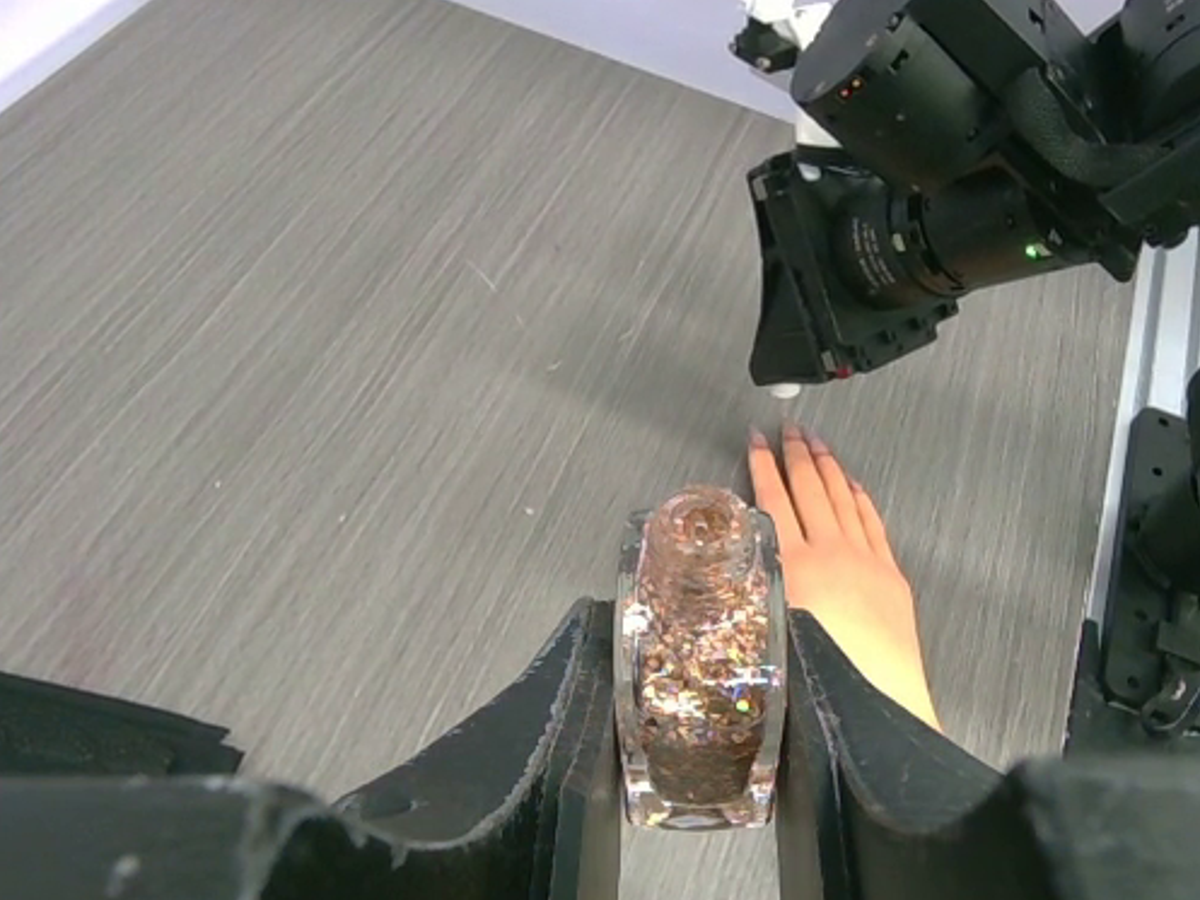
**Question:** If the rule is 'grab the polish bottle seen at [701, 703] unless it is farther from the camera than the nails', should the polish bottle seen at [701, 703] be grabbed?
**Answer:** Yes

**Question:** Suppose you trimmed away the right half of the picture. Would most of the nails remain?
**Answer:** No

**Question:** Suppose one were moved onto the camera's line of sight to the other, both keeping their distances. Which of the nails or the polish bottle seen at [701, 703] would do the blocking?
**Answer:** The polish bottle

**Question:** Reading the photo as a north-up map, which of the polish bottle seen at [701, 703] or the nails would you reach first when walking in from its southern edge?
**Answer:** The polish bottle

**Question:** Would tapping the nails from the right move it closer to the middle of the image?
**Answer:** Yes

